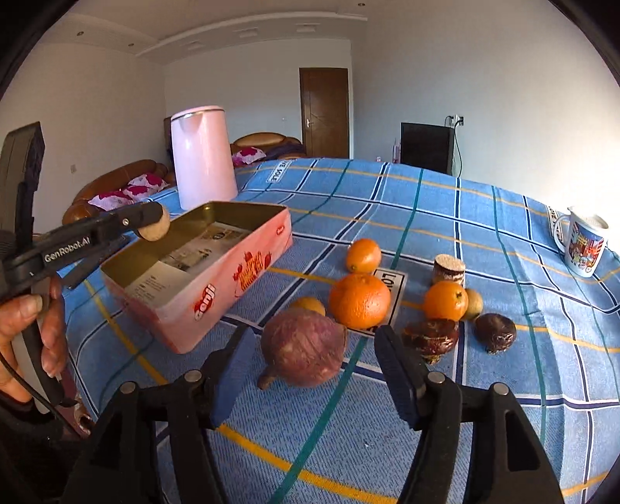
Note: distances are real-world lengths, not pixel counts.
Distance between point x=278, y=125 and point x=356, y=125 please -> 137.4 centimetres
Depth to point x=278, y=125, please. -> 366.2 centimetres
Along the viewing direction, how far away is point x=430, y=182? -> 39.4 centimetres
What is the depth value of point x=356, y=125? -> 361.5 centimetres
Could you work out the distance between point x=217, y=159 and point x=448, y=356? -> 49.6 centimetres
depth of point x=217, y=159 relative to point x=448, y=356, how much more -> 27.6 centimetres
